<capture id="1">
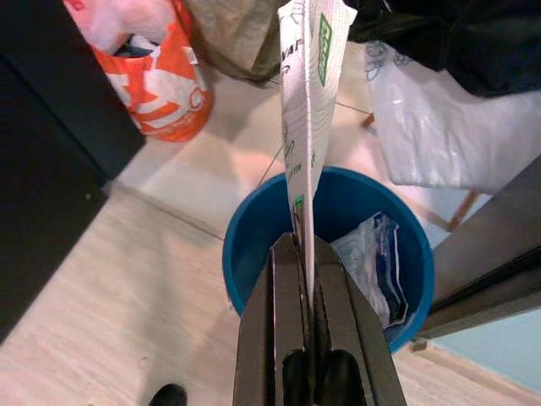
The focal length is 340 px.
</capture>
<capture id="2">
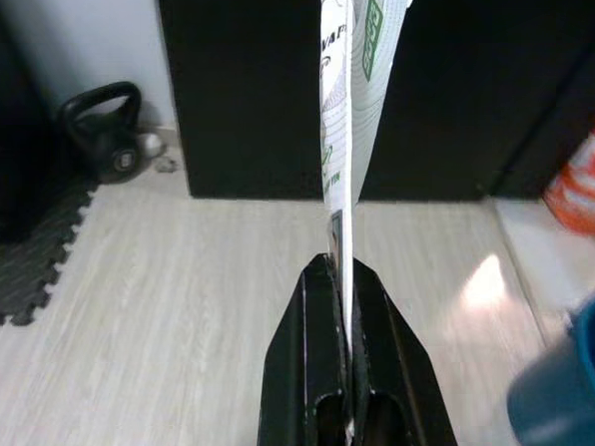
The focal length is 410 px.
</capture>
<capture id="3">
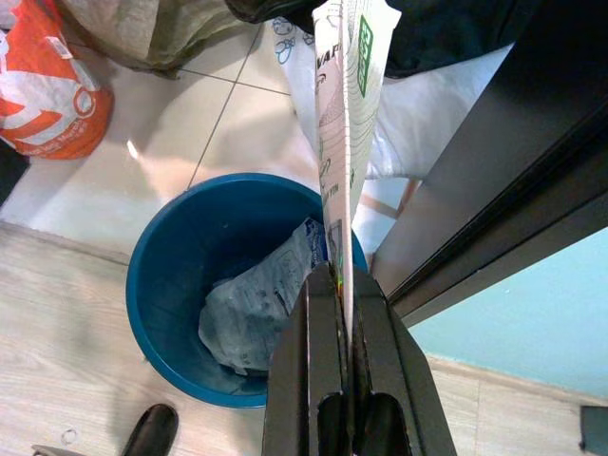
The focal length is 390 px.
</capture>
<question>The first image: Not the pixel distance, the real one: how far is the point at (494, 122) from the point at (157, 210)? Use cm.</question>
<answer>approximately 73.0cm</answer>
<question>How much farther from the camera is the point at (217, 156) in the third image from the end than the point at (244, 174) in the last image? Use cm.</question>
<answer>40.5cm</answer>
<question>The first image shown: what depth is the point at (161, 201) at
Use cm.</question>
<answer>approximately 87.9cm</answer>
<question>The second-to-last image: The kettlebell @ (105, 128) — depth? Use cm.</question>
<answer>approximately 94.6cm</answer>
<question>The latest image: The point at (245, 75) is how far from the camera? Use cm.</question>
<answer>approximately 99.5cm</answer>
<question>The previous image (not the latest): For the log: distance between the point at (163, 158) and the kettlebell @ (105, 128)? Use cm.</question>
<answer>approximately 15.8cm</answer>
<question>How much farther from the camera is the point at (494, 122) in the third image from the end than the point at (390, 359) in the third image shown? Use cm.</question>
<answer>42.9cm</answer>
